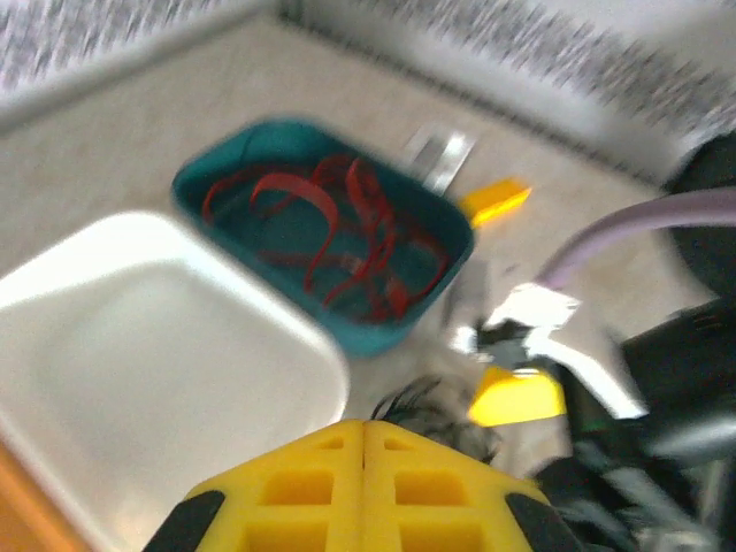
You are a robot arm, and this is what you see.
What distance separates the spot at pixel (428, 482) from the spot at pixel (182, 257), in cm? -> 32.2cm
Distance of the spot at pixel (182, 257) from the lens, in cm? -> 35.3cm
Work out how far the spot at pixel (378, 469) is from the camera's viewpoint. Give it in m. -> 0.071m
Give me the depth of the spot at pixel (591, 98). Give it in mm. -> 561mm
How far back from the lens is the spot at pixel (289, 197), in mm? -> 458mm
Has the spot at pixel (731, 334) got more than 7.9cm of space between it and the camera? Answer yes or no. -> yes
